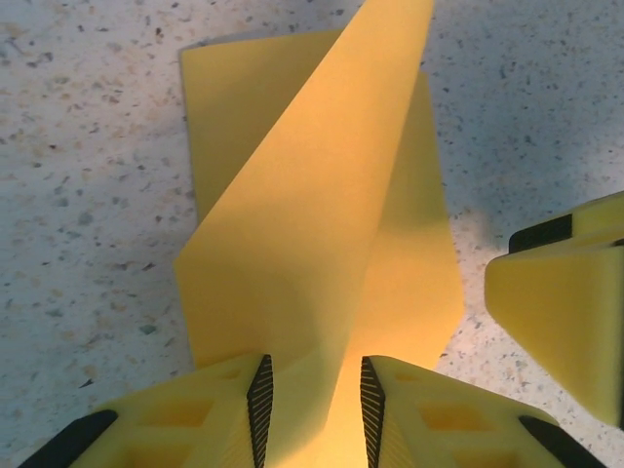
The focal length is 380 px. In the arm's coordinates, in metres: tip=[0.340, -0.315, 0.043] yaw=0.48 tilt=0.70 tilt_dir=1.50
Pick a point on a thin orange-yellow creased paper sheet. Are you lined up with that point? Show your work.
Thin orange-yellow creased paper sheet: pixel (317, 263)
Spot straight below the gripper: (295, 360)
Offset right in the image ≈ 0.005 m
Offset up in the image ≈ 0.027 m
Image right, in the arm's axes = (cos(yaw), sin(yaw)) = (cos(0.48), sin(0.48)) = (0.887, 0.462)
Image up, in the arm's axes = (-sin(yaw), cos(yaw)) = (-0.462, 0.887)
Move = offset right × image right + offset up × image up = 0.005 × (0.887, 0.462) + 0.027 × (-0.462, 0.887) = (-0.008, 0.026) m
Target = tip + move = (0.340, -0.315) + (-0.008, 0.026) = (0.332, -0.289) m
Length of the move = √((-0.008)² + 0.026²) = 0.027 m
Lined up (within 0.02 m)? 0.027 ≥ 0.02, so no
